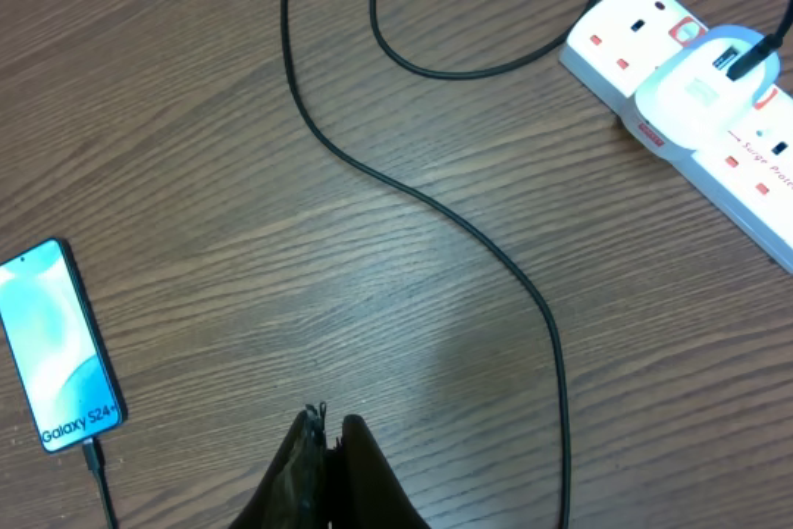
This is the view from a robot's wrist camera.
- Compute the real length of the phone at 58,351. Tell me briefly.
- Measured along its longest side, the phone at 58,351 is about 15.8 centimetres.
